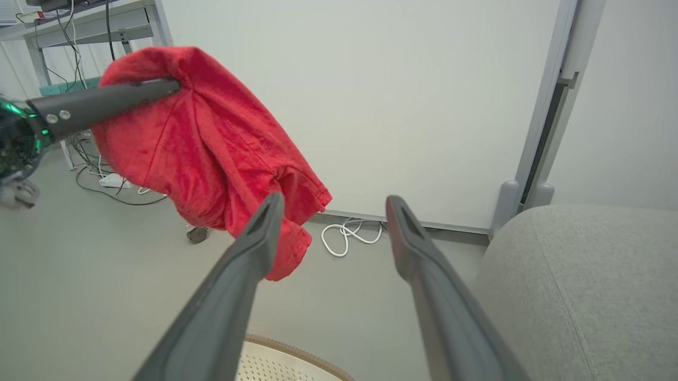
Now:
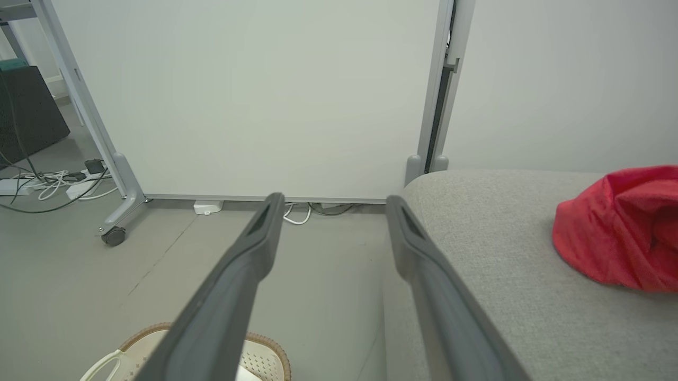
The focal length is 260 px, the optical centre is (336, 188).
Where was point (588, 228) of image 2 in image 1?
out of view
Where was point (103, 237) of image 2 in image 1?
[188, 234]
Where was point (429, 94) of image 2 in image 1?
[537, 112]
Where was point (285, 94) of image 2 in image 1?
[370, 108]
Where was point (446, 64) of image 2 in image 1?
[560, 79]
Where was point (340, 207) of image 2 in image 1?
hidden
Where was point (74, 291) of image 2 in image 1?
[158, 282]
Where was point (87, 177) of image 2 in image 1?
hidden
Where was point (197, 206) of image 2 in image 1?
hidden
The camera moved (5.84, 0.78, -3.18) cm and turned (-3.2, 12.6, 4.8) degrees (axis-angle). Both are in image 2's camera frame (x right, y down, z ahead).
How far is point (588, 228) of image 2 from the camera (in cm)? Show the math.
Same point in image 1: out of view, so can't triangulate
Depth by eye ≈ 23.5 cm
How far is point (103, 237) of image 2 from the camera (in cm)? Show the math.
Same point in image 1: (188, 234)
Lens distortion: too large to triangulate
Depth by eye ≈ 78.1 cm
